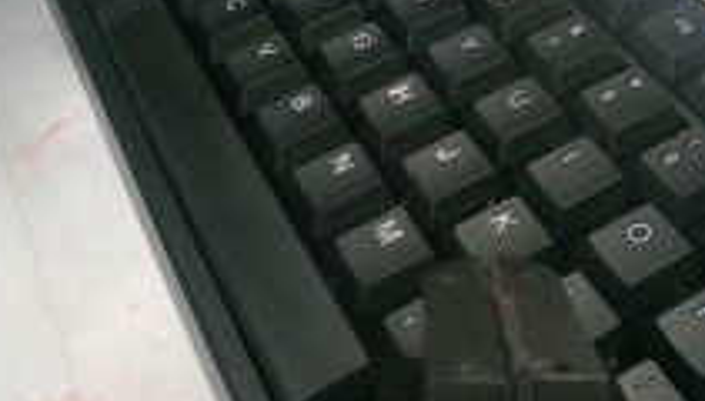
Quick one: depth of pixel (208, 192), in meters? Roughly 0.147 m
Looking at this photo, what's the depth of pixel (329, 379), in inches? Roughly 4.6 in
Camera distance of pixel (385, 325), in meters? Roughly 0.122 m
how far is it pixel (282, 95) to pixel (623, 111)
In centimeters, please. Roughly 7.1 cm
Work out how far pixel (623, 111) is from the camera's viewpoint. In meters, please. Roughly 0.141 m
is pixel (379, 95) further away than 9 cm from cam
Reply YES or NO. YES
